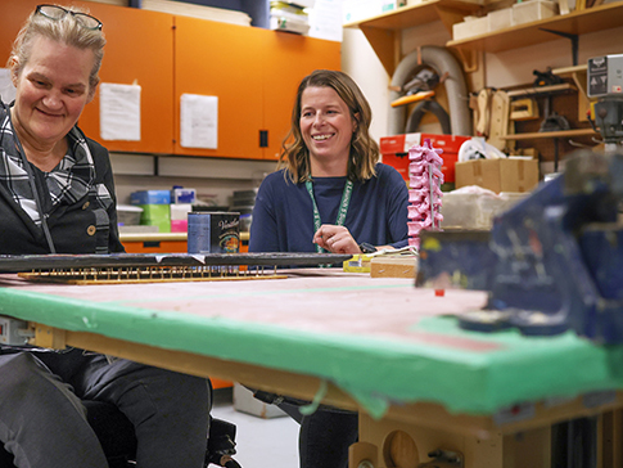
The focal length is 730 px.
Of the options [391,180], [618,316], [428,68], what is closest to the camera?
[618,316]

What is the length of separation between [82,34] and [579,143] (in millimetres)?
2788

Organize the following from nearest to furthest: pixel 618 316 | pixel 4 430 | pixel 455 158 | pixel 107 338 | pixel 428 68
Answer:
pixel 618 316, pixel 107 338, pixel 4 430, pixel 455 158, pixel 428 68

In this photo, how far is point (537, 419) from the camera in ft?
1.86

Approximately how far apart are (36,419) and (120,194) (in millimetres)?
3187

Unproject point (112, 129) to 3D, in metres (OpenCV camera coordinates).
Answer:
(-1.06, -0.56, 3.84)

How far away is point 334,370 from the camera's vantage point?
1.77 ft

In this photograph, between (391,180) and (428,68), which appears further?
(428,68)

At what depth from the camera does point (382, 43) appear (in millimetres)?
4592

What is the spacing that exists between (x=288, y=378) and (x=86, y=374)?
0.82m

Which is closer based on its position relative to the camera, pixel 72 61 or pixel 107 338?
pixel 107 338

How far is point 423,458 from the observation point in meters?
1.09

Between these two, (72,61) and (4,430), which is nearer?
(4,430)

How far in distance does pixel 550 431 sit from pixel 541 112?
2.91 meters

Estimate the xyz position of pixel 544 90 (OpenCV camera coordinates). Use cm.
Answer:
(113, -70, 365)

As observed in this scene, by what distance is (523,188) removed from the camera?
3509 millimetres

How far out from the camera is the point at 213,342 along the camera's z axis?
644 millimetres

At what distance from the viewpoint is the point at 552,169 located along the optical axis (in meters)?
3.76

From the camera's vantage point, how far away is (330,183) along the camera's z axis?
6.96 ft

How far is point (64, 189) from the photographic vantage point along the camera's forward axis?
1.48m

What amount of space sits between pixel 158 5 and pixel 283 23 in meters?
0.76

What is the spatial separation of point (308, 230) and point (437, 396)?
157cm

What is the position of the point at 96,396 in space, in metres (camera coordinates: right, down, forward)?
(-0.39, 0.29, 1.30)
